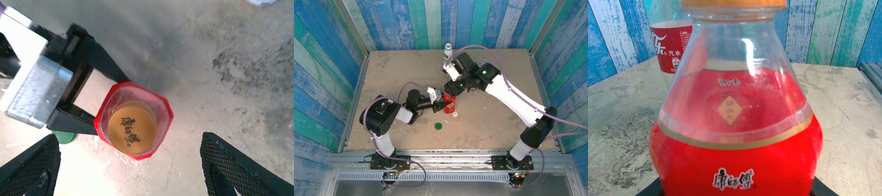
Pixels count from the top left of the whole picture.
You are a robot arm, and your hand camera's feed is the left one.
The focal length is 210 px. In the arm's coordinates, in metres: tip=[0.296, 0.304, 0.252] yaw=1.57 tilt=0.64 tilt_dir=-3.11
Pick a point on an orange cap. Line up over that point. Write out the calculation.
Orange cap: at (132, 126)
Spot straight below the gripper: (132, 134)
Error right in the picture ≈ 0.000 m
Error up in the picture ≈ 0.005 m
Picture right, in the arm's axes = (cos(yaw), sin(yaw)) = (cos(1.57), sin(1.57)) = (0.001, 1.000)
Picture up, in the arm's axes = (-sin(yaw), cos(yaw)) = (-1.000, 0.001)
Move = error right * picture right + error up * picture up = 0.000 * (0.001, 1.000) + 0.005 * (-1.000, 0.001) = (-0.005, 0.000) m
Goal = tip + move = (0.296, 0.304) + (-0.005, 0.000) = (0.291, 0.304) m
Distance to move = sqrt((-0.005)^2 + 0.000^2) = 0.005 m
Lined up before the move (within 0.02 m)? 0.005 < 0.02, so yes
